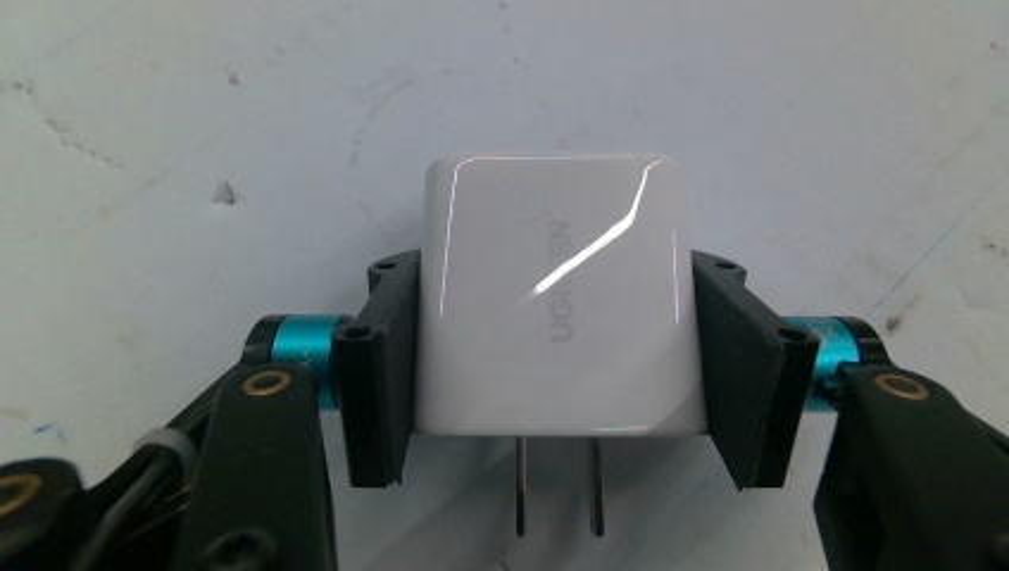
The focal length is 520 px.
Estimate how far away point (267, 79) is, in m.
0.129
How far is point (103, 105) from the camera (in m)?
0.127
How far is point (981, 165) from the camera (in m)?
0.123
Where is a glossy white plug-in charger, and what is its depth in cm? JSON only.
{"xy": [558, 355], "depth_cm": 7.4}
